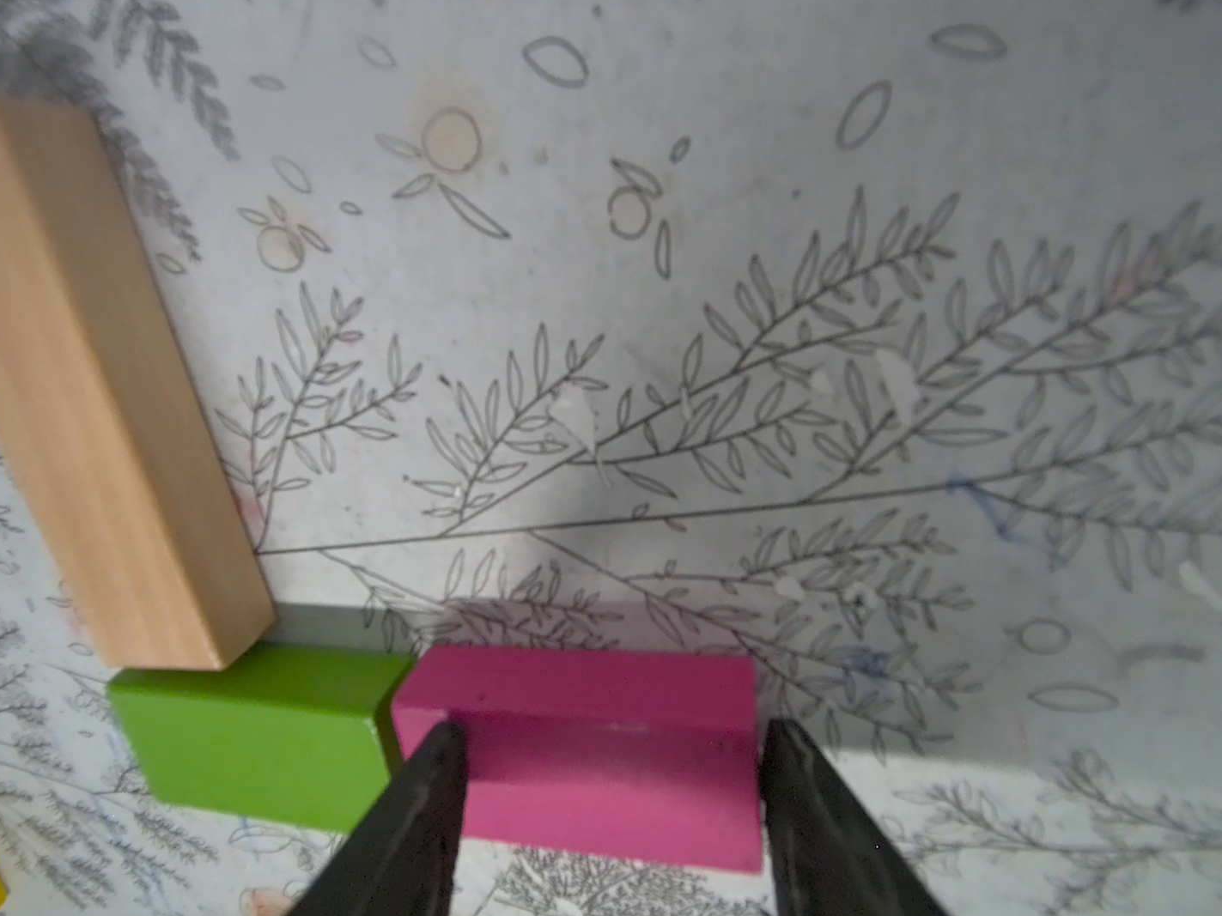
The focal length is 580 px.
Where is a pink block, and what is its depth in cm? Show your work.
Pixel: (614, 742)
Endpoints: (402, 750), (758, 765)
Span in the image = sqrt((758 - 402)^2 + (765 - 750)^2) = 356 px
Physical span ≈ 5.3 cm
Depth = focal length * physical span / span in the image = 580 * 5.3 / 356 = 8.6 cm
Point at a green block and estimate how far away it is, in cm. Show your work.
Pixel: (264, 738)
Endpoints: (246, 815), (264, 644)
Span in the image = sqrt((264 - 246)^2 + (815 - 644)^2) = 172 px
Physical span ≈ 3.2 cm
Depth = focal length * physical span / span in the image = 580 * 3.2 / 172 = 10.8 cm
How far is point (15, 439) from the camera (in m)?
0.099
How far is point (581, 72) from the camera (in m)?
0.075
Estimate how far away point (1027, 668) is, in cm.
8.7
